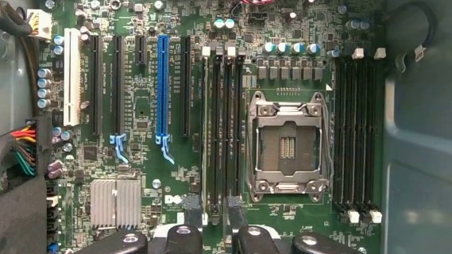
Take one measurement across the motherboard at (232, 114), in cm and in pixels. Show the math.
Physical span ≈ 31.7 cm
Edge pixels: (44, 113), (382, 115)
Span in the image = √((382 − 44)² + (115 − 113)²) = 338 px
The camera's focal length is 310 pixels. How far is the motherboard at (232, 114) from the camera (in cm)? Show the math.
Distance from the camera = focal length × physical span ÷ span in the image = 310 × 31.7 ÷ 338 = 29.1 cm
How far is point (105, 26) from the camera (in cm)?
28.8
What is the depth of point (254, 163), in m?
0.290
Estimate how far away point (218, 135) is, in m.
0.288
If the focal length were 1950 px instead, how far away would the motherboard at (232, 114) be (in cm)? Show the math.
Distance from the camera = focal length × physical span ÷ span in the image = 1950 × 31.7 ÷ 338 = 182.9 cm
